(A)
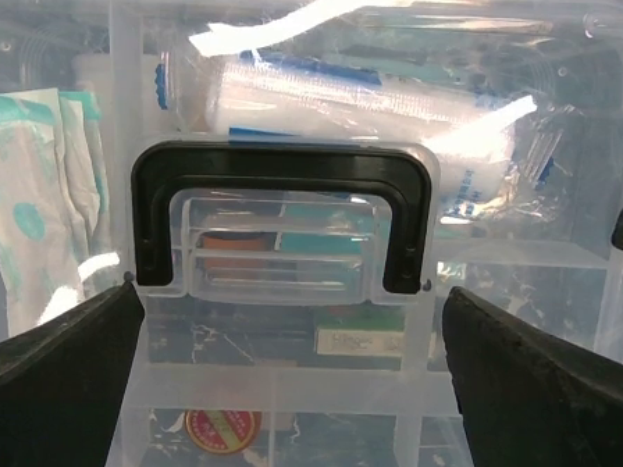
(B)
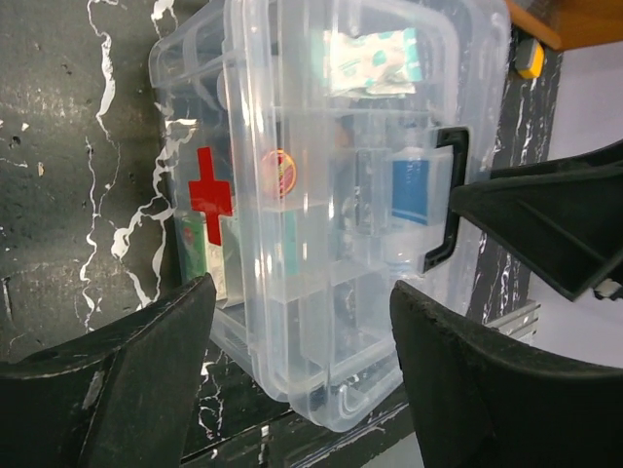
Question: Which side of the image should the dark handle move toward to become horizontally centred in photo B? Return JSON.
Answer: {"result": "left"}

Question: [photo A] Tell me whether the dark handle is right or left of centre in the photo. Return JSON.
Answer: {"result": "left"}

